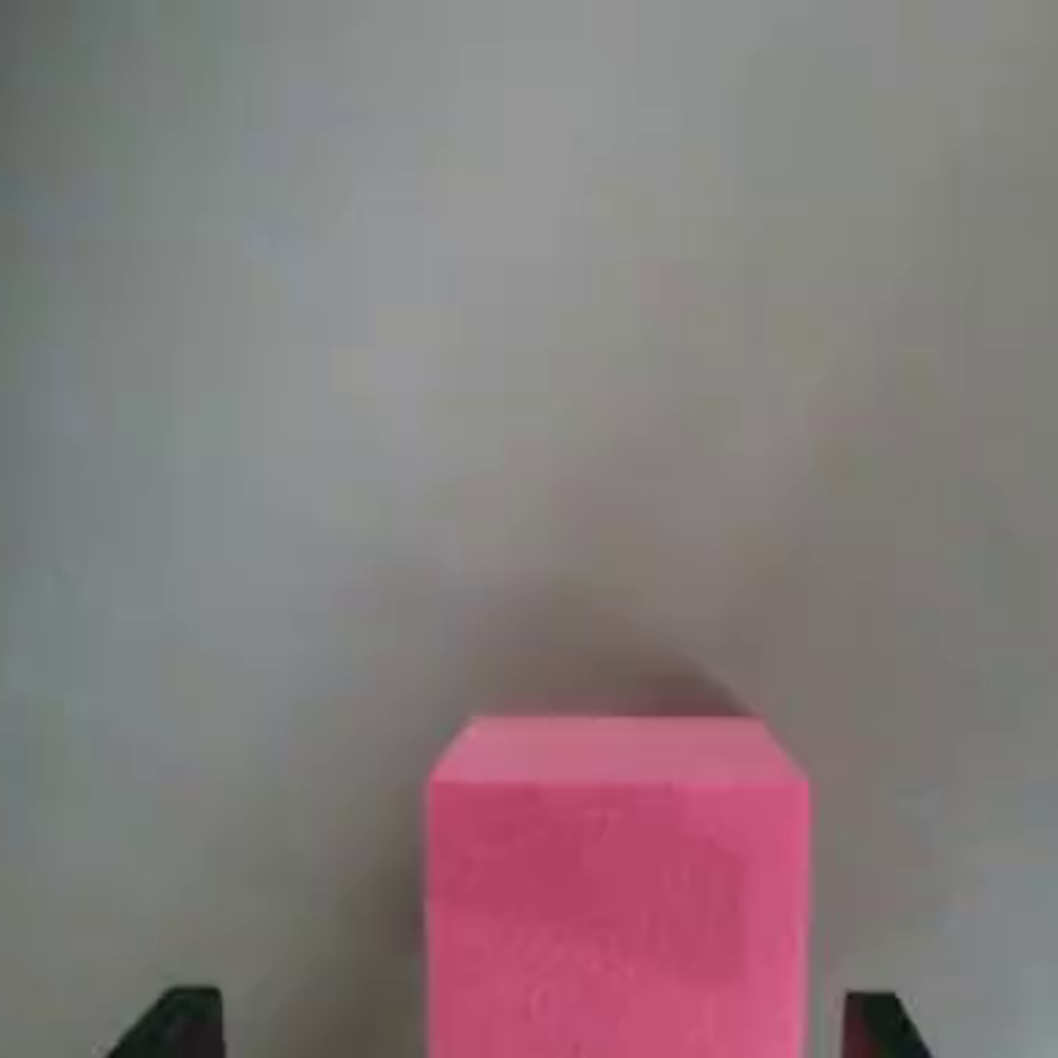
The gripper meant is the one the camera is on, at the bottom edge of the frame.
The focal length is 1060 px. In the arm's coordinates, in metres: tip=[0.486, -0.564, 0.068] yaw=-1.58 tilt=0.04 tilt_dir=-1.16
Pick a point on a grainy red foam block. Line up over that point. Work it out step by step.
Grainy red foam block: pixel (619, 861)
Going straight down, the gripper lands at: (540, 1007)
Gap right in the picture ≈ 0.012 m
Gap up in the picture ≈ 0.022 m
Picture right, in the arm's axes = (cos(yaw), sin(yaw)) = (cos(-1.58), sin(-1.58)) = (-0.009, -1.000)
Picture up, in the arm's axes = (-sin(yaw), cos(yaw)) = (1.000, -0.009)
Move = gap right · picture right + gap up · picture up = 0.012 · (-0.009, -1.000) + 0.022 · (1.000, -0.009) = (0.022, -0.012) m
Target = tip + move = (0.486, -0.564) + (0.022, -0.012) = (0.508, -0.576) m
Distance to move = √(0.022² + (-0.012)²) = 0.025 m
Lined up to begin with (within 0.02 m)? 0.025 ≥ 0.02, so no
